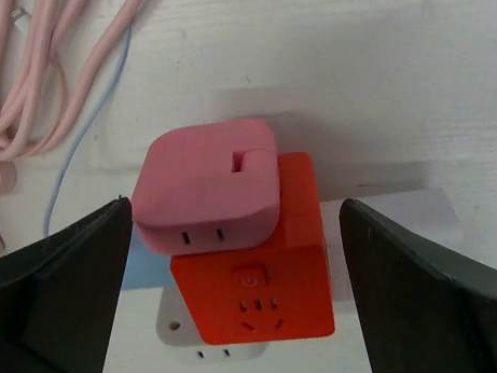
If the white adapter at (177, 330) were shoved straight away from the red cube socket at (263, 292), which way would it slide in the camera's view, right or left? left
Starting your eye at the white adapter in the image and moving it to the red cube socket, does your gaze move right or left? right
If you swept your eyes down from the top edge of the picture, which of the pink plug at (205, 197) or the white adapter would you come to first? the pink plug
